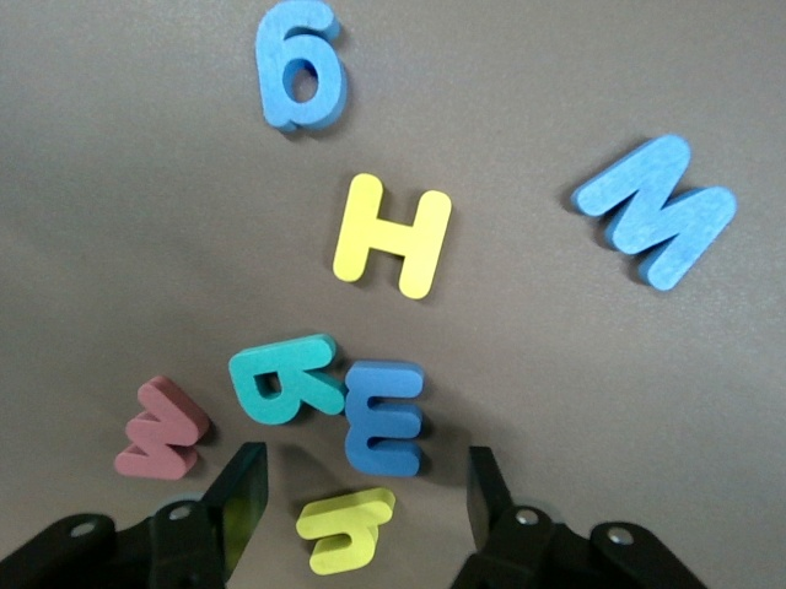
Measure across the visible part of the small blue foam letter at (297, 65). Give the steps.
Physical span ≈ 2.3 cm
Opposite edges: (258, 70), (339, 60)
Apparent span = √((339 - 258)² + (70 - 60)²) = 82 px
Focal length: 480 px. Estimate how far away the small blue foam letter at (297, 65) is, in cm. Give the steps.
Distance from the camera = focal length × physical span / apparent span = 480 × 2.3 / 82 = 13.5 cm
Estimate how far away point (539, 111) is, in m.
0.136
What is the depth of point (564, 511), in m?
0.159
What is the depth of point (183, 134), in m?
0.146
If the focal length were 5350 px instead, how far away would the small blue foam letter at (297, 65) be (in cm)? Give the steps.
Distance from the camera = focal length × physical span / apparent span = 5350 × 2.3 / 82 = 150.1 cm
